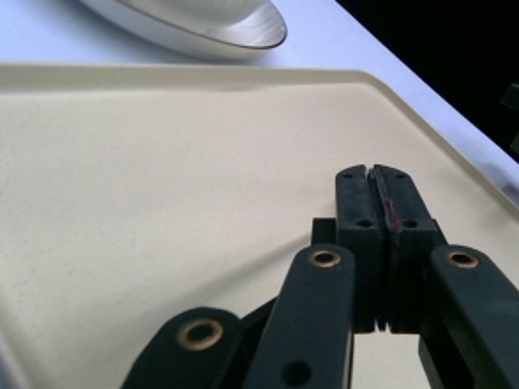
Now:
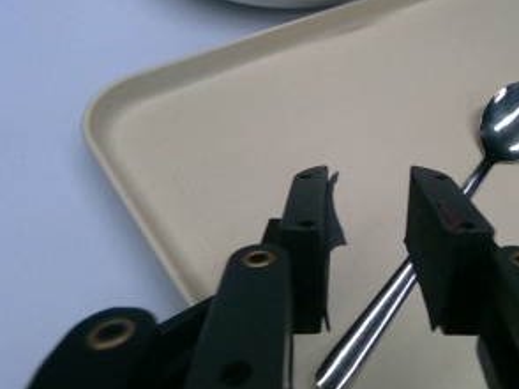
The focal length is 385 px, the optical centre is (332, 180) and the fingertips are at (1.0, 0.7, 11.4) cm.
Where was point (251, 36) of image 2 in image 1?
[133, 65]
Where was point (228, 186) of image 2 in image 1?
[74, 215]
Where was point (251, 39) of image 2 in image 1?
[132, 68]
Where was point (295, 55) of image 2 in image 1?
[174, 97]
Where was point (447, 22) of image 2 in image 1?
[316, 108]
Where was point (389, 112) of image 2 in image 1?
[256, 173]
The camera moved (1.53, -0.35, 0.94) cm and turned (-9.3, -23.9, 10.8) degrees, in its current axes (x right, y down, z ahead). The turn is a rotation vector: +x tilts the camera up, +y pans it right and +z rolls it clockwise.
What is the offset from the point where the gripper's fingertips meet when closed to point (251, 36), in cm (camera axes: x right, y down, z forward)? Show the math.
Same point in image 1: (133, 65)
Lens distortion: small
Corrected for the turn = (133, 65) rotated by (9.3, 23.9, -10.8) degrees = (281, 35)
Disparity in x = 281 − 251 = 30 px
Pixels from centre = 281 − 332 = -51 px
Depth = (focal length × move right − pixels from centre × move ahead) ÷ disparity = (385 × 1.53 − (-51) × 0.94) ÷ 30 = (589.05 − (-47.94)) ÷ 30 = 636.99 ÷ 30 = 21.2 cm
Right of the camera = (x − centre x) × depth ÷ focal length = (251 − 332) × 21.2 ÷ 385 = -4.5 cm
Down from the camera = (y − centre y) × depth ÷ focal length = (36 − 180) × 21.2 ÷ 385 = -7.9 cm
Offset = (right, down, depth) − fingertips = (-4.5, -7.9, 21.2) − (1.0, 0.7, 11.4) = (-5.5, -8.6, 9.8) cm
Between the fingers? no
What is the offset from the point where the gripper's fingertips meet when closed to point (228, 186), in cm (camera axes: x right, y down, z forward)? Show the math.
Same point in image 1: (74, 215)
Lens distortion: small
Corrected for the turn = (74, 215) rotated by (9.3, 23.9, -10.8) degrees = (269, 178)
Disparity in x = 269 − 228 = 41 px
Pixels from centre = 269 − 332 = -63 px
Depth = (focal length × move right − pixels from centre × move ahead) ÷ disparity = (385 × 1.53 − (-63) × 0.94) ÷ 41 = (589.05 − (-59.22)) ÷ 41 = 648.27 ÷ 41 = 15.8 cm
Right of the camera = (x − centre x) × depth ÷ focal length = (228 − 332) × 15.8 ÷ 385 = -4.3 cm
Down from the camera = (y − centre y) × depth ÷ focal length = (186 − 180) × 15.8 ÷ 385 = 0.2 cm
Offset = (right, down, depth) − fingertips = (-4.3, 0.2, 15.8) − (1.0, 0.7, 11.4) = (-5.3, -0.5, 4.4) cm
Between the fingers? no
